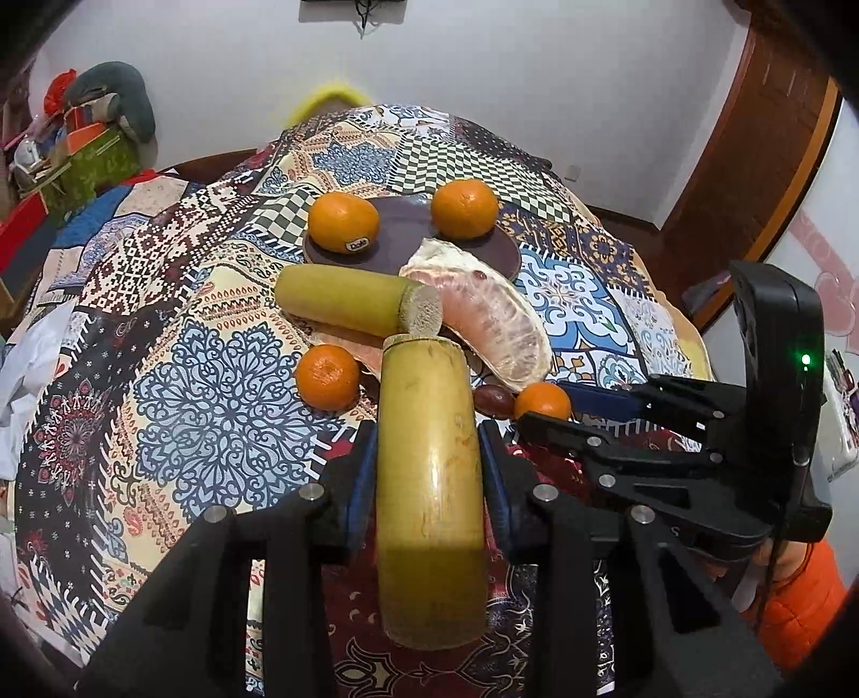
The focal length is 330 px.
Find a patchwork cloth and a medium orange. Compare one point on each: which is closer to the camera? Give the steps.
Patchwork cloth: at (171, 411), depth ≈ 14.3 cm
Medium orange: at (326, 371), depth ≈ 16.9 cm
Comparison: 14.3 < 16.9
Answer: patchwork cloth
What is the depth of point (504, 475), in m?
0.09
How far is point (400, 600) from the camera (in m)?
0.07
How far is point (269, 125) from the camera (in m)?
1.06
